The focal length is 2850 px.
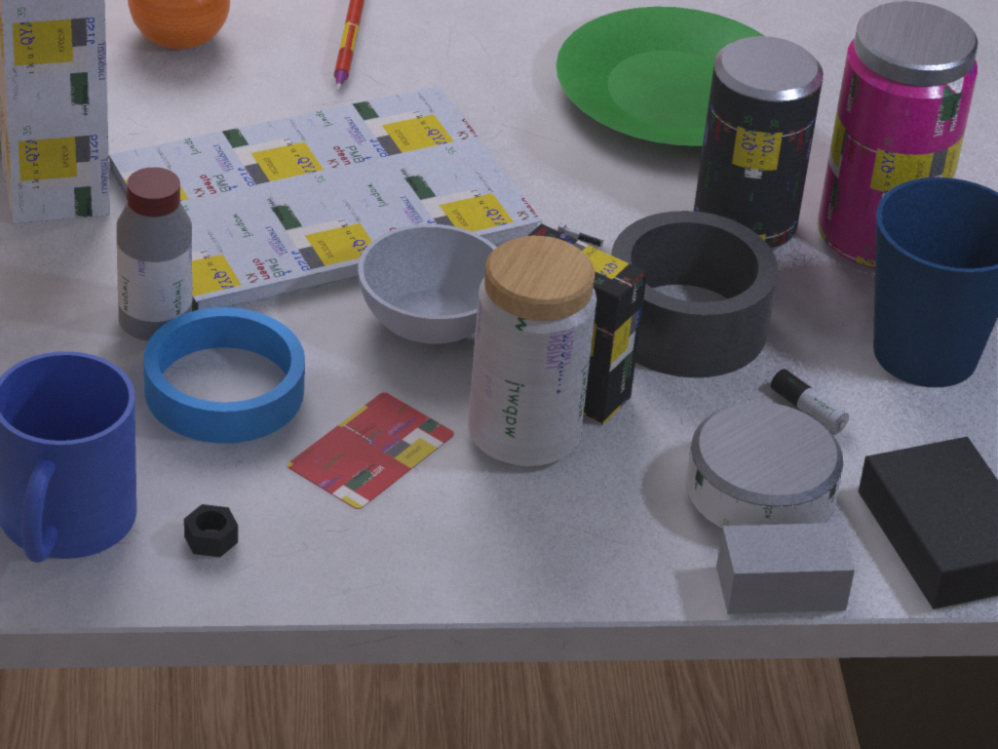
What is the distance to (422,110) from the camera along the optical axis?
1.845m

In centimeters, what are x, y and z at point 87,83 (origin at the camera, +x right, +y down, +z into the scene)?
(-24.4, -17.2, 169.0)

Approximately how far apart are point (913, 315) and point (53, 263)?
0.514 metres

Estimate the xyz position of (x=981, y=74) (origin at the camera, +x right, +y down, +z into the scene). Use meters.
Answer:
(0.329, -0.204, 1.942)

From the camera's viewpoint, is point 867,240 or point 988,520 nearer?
point 988,520

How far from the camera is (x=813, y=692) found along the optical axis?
2.753 metres

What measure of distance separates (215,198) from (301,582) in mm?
327

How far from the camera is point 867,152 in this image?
1713 millimetres

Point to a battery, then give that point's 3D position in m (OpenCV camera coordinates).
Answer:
(809, 401), at (0.180, 0.015, 1.650)

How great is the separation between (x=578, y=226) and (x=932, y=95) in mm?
240

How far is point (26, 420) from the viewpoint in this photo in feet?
5.074

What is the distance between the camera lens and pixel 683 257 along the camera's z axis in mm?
1731

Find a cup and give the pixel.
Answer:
[930,299]

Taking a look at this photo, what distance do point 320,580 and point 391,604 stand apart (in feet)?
0.136

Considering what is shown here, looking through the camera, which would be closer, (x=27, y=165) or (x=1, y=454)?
(x=1, y=454)

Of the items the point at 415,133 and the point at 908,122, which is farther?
the point at 415,133

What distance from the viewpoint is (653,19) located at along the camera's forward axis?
1.942 m

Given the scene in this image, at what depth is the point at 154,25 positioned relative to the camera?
1.866m

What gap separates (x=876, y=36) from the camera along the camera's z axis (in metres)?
1.690
